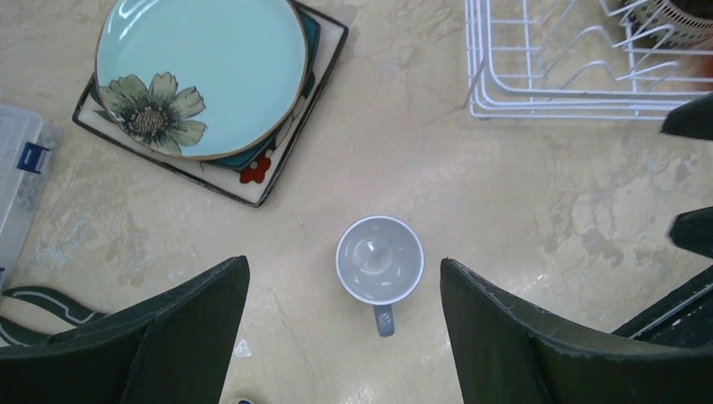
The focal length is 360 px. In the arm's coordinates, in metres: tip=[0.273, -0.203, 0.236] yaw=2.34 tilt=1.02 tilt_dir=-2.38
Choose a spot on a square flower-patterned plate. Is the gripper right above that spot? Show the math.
Square flower-patterned plate: at (245, 185)
Spot straight below the gripper: (347, 266)
Offset right in the image ≈ -0.102 m
Offset up in the image ≈ 0.077 m
Image right, in the arm's axes = (cos(yaw), sin(yaw)) = (cos(2.34), sin(2.34)) = (-0.696, 0.718)
Image up, in the arm's axes = (-sin(yaw), cos(yaw)) = (-0.718, -0.696)
Move = offset right × image right + offset up × image up = -0.102 × (-0.696, 0.718) + 0.077 × (-0.718, -0.696) = (0.016, -0.127) m
Goal = tip + move = (0.273, -0.203) + (0.016, -0.127) = (0.289, -0.330) m
Length of the move = √(0.016² + (-0.127)²) = 0.128 m
Lined up (within 0.02 m)? 0.128 ≥ 0.02, so no
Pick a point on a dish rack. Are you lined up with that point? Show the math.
Dish rack: at (570, 61)
Spot straight below the gripper: (347, 266)
Offset right in the image ≈ 0.242 m
Offset up in the image ≈ 0.227 m
Image right, in the arm's axes = (cos(yaw), sin(yaw)) = (cos(2.34), sin(2.34)) = (-0.696, 0.718)
Image up, in the arm's axes = (-sin(yaw), cos(yaw)) = (-0.718, -0.696)
Move = offset right × image right + offset up × image up = 0.242 × (-0.696, 0.718) + 0.227 × (-0.718, -0.696) = (-0.331, 0.016) m
Goal = tip + move = (0.273, -0.203) + (-0.331, 0.016) = (-0.058, -0.187) m
Length of the move = √((-0.331)² + 0.016²) = 0.331 m
Lined up (within 0.02 m)? 0.331 ≥ 0.02, so no
